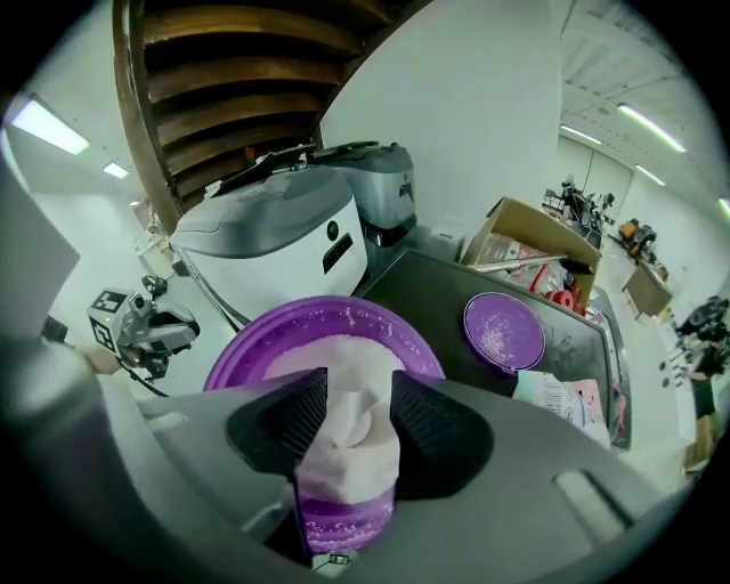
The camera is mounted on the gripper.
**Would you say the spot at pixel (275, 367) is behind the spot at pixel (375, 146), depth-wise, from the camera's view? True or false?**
false

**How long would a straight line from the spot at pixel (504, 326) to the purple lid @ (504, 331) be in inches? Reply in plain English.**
The actual distance between the spot at pixel (504, 326) and the purple lid @ (504, 331) is close to 0.4 in.

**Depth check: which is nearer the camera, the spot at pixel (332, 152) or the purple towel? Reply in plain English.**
I can't tell, because I don't see any purple towel.

